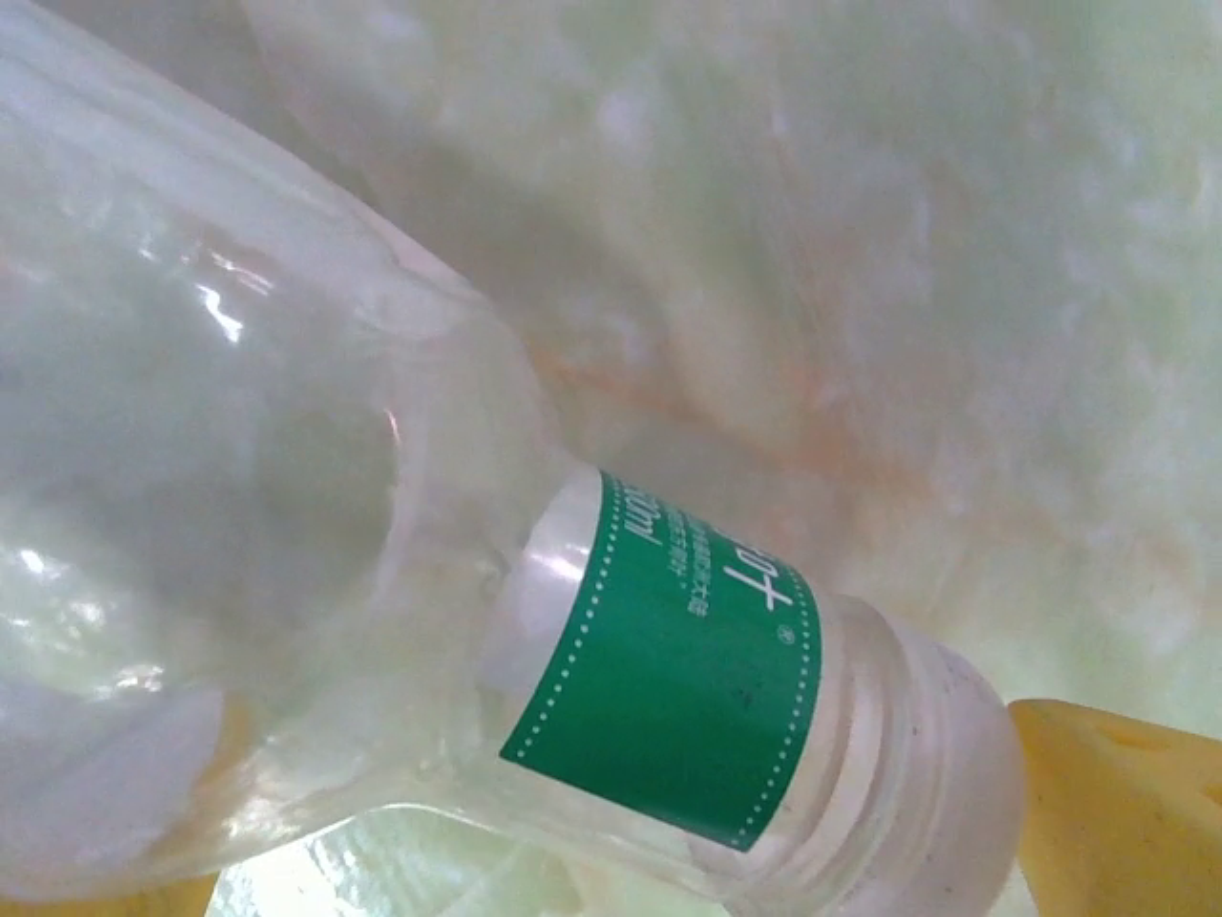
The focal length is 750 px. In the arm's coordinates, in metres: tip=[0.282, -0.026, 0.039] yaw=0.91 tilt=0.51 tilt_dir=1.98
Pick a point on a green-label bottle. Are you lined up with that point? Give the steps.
Green-label bottle: at (661, 660)
Where the gripper would land: (619, 692)
Offset right in the picture: about -0.001 m
Offset up in the picture: about 0.011 m
Picture right, in the arm's axes = (cos(yaw), sin(yaw)) = (cos(0.91), sin(0.91)) = (0.614, 0.790)
Picture up, in the arm's axes = (-sin(yaw), cos(yaw)) = (-0.790, 0.614)
Move = offset right * picture right + offset up * picture up = -0.001 * (0.614, 0.790) + 0.011 * (-0.790, 0.614) = (-0.009, 0.006) m
New position = tip + move = (0.282, -0.026) + (-0.009, 0.006) = (0.273, -0.020) m
Length of the move = sqrt((-0.009)^2 + 0.006^2) = 0.011 m
Lined up (within 0.02 m)? 0.011 < 0.02, so yes
